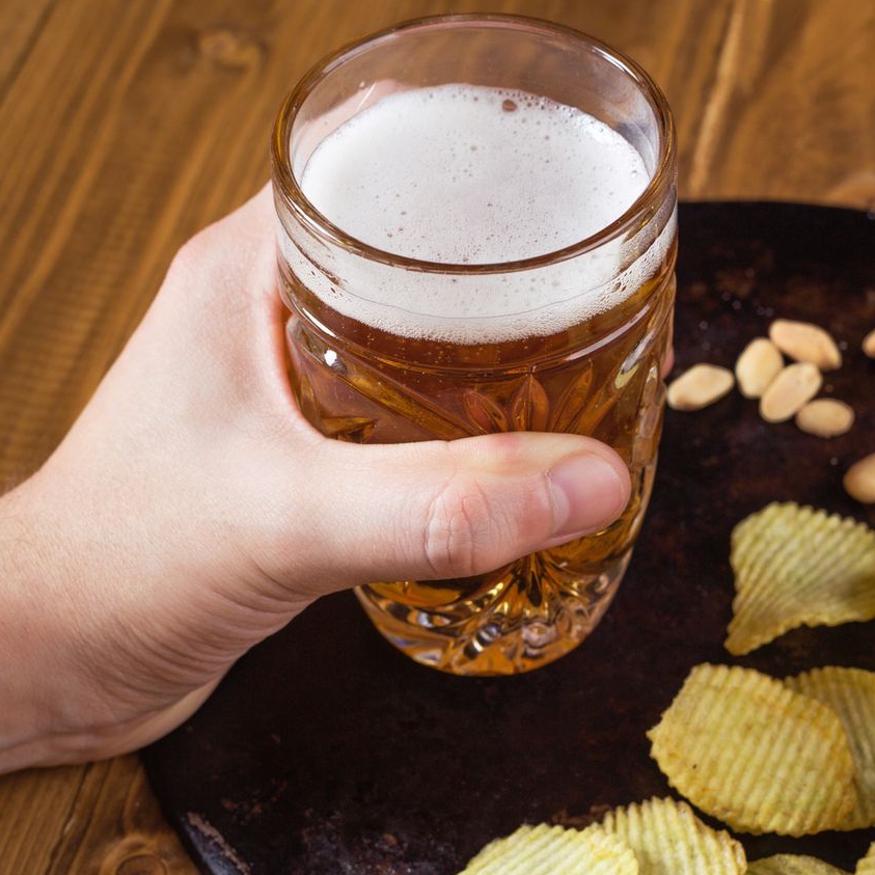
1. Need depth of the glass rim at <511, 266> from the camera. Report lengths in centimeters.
The glass rim at <511, 266> sits about 44.9 cm away.
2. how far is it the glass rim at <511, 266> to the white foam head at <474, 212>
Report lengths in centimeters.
Best guess: 3.7 cm.
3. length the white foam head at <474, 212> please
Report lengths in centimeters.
Looks like 7.9 cm.
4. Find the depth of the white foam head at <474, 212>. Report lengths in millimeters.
Looks like 481 mm.
